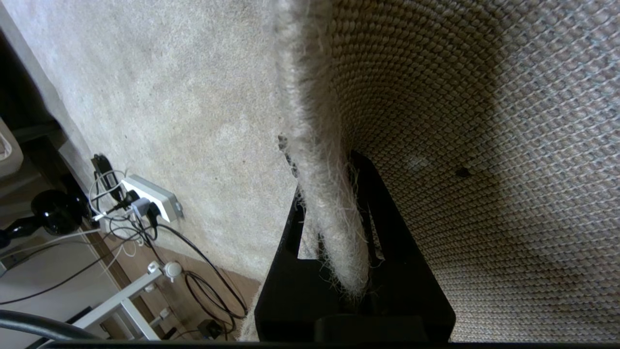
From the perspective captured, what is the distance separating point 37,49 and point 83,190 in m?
0.664

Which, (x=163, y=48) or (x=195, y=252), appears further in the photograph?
(x=195, y=252)

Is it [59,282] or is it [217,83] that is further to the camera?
[59,282]

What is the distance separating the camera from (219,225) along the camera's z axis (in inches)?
22.43

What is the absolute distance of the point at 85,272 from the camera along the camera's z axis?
1.680m

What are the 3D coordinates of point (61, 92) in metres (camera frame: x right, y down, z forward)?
(-0.681, -0.243, 0.853)

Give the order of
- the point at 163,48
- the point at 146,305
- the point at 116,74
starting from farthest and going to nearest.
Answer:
1. the point at 146,305
2. the point at 116,74
3. the point at 163,48

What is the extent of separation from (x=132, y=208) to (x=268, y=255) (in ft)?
1.209

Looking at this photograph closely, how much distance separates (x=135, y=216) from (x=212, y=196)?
0.528 metres

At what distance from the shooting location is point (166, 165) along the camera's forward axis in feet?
1.952

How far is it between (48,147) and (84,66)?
1.038 meters

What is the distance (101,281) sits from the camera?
171.6 cm

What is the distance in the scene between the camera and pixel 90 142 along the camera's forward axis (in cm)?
90.0

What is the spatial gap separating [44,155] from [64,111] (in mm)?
829

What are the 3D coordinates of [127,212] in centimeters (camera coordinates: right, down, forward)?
(-38.5, 6.6, 65.8)

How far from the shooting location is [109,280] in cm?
173.2

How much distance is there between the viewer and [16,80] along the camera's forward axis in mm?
1183

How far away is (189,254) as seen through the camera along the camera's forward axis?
784 millimetres

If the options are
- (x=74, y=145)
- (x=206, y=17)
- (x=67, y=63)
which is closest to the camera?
(x=206, y=17)

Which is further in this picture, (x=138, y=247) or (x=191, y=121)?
(x=138, y=247)

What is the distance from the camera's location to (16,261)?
4.983 feet

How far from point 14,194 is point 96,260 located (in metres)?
0.493

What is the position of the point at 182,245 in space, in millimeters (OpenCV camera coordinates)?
(-317, 161, 782)
